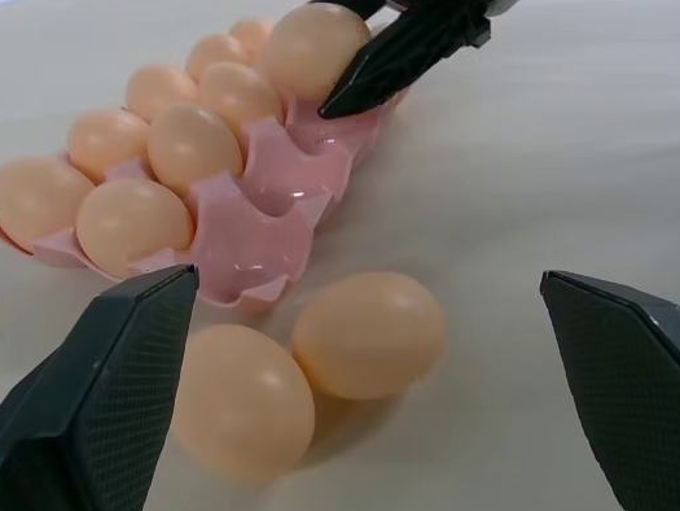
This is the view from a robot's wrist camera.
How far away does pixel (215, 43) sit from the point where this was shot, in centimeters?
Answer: 29.0 centimeters
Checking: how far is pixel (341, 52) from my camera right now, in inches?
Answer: 9.2 inches
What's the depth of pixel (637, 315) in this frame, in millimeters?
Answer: 74 millimeters
